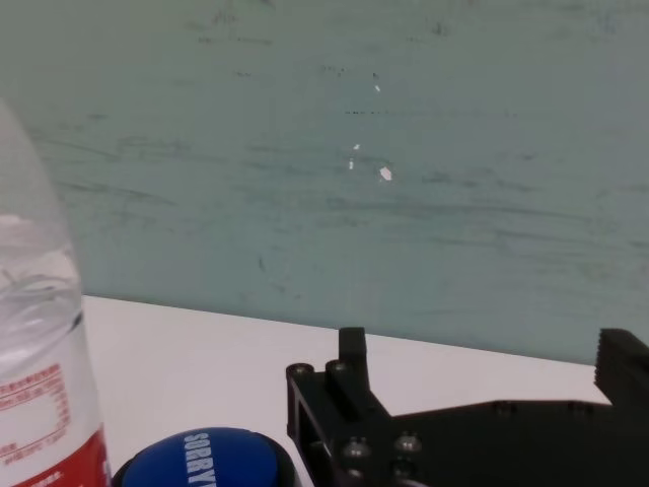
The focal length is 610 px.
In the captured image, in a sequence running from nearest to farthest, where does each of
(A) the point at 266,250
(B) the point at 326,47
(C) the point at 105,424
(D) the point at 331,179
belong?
(C) the point at 105,424 < (B) the point at 326,47 < (D) the point at 331,179 < (A) the point at 266,250

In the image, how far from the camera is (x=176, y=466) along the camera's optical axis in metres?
0.256

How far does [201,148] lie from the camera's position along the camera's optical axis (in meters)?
0.483

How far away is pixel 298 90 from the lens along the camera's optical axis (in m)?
0.438

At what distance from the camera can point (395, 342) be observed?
457 millimetres

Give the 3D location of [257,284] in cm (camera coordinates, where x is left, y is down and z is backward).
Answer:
(6.3, 2.7, -50.2)

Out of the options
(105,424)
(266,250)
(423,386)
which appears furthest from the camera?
(266,250)

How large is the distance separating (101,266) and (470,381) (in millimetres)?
346

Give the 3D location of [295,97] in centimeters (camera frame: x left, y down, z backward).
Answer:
(2.7, -11.0, -44.1)

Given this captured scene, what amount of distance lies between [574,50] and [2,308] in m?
0.336

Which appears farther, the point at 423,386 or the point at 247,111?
the point at 247,111

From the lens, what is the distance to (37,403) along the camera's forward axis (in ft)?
0.546

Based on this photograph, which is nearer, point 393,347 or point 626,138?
point 626,138

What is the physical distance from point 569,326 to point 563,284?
0.099 feet

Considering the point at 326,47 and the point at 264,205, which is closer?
the point at 326,47

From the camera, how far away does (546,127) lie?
1.264 ft

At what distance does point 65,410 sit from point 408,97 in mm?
305

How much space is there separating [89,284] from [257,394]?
10.23 inches

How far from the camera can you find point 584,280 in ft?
1.329

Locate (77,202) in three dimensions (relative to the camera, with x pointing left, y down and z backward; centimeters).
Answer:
(22.6, -4.4, -54.7)

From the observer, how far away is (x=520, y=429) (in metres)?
0.116

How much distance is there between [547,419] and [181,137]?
419 millimetres

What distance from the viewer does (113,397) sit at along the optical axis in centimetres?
39.3
